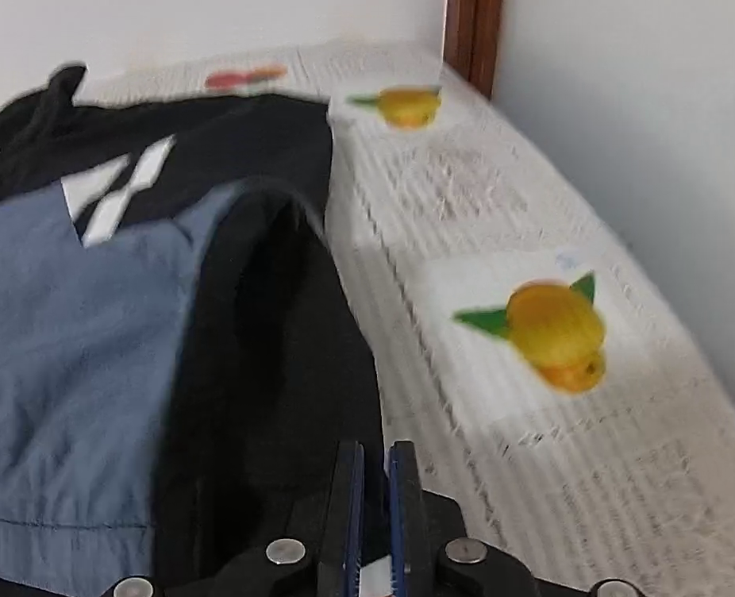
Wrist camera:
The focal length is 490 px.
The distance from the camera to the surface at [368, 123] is 35 cm.
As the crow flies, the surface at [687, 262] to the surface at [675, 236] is 2 cm.
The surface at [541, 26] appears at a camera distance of 42 cm.
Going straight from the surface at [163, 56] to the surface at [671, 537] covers 58 cm.
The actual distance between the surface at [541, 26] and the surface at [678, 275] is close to 28 cm.
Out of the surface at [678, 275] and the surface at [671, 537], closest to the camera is the surface at [671, 537].
